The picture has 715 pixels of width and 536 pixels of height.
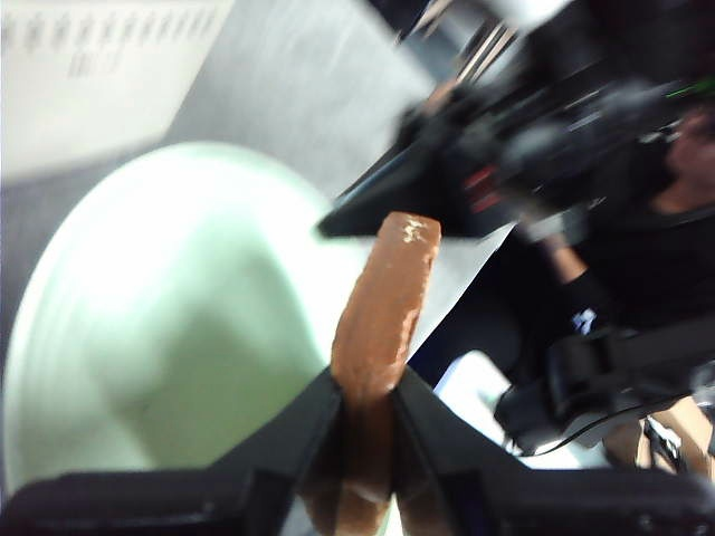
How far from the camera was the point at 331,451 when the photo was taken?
4.04 inches

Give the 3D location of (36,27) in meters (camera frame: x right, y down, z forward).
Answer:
(-0.158, -0.116, 0.243)

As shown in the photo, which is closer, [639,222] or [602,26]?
[602,26]

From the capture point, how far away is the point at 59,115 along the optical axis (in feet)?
1.017

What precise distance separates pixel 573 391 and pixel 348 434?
401 mm

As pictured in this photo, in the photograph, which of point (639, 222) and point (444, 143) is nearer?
point (444, 143)

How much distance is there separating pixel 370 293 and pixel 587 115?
148 mm

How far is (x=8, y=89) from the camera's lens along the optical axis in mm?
265

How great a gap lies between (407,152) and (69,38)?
0.612 ft

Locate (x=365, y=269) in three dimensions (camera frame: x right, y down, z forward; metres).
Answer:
(0.000, 0.000, 0.118)

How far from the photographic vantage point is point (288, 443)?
8.6cm

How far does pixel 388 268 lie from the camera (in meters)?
0.115

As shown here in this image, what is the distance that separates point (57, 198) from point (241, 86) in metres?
0.261

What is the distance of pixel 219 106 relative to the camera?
1.713ft

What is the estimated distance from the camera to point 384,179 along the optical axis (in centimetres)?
23.3

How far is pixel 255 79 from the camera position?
58.4cm

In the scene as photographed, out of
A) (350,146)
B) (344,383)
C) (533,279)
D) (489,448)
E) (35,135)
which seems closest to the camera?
(489,448)

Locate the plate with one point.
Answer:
(169, 324)
